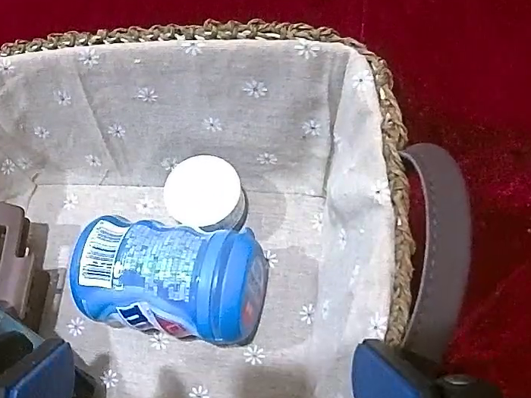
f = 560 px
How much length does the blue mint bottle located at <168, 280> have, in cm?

About 8.7 cm, I think.

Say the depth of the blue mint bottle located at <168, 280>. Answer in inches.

9.1 in from the camera.

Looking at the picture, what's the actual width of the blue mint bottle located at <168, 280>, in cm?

Approximately 4.8 cm.

